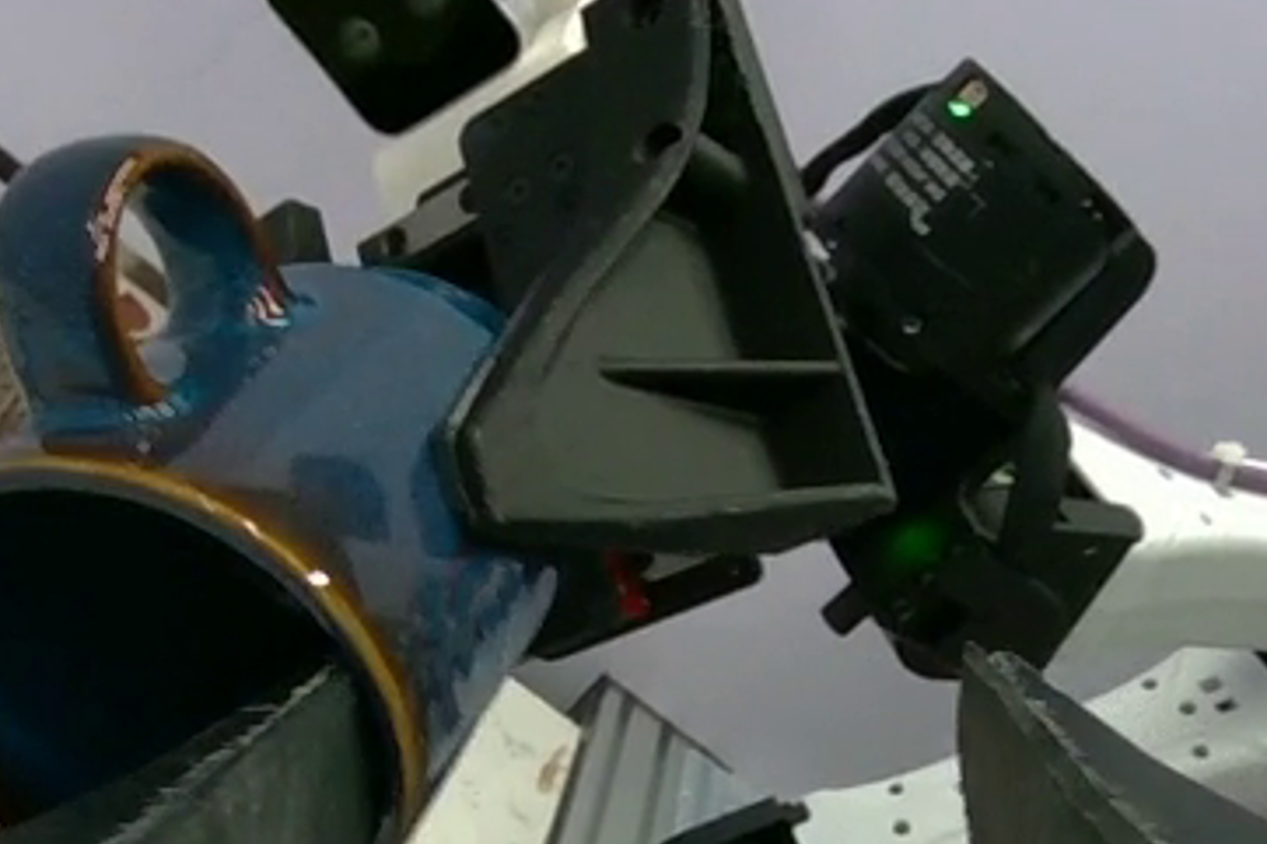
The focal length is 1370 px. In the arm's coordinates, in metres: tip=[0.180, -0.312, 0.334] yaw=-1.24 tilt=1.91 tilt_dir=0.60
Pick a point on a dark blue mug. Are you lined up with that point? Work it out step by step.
Dark blue mug: at (215, 516)
Going straight down, the gripper lands: below the picture
Error right in the picture ≈ -0.051 m
Error up in the picture ≈ -0.001 m
Picture right, in the arm's axes = (cos(yaw), sin(yaw)) = (cos(-1.24), sin(-1.24)) = (0.325, -0.946)
Picture up, in the arm's axes = (-sin(yaw), cos(yaw)) = (0.946, 0.325)
Move = error right × picture right + error up × picture up = -0.051 × (0.325, -0.946) + (-0.001) × (0.946, 0.325) = (-0.018, 0.048) m
Goal = tip + move = (0.180, -0.312) + (-0.018, 0.048) = (0.162, -0.264) m
Distance to move = √((-0.018)² + 0.048²) = 0.051 m
Lined up (within 0.02 m)? 0.051 ≥ 0.02, so no
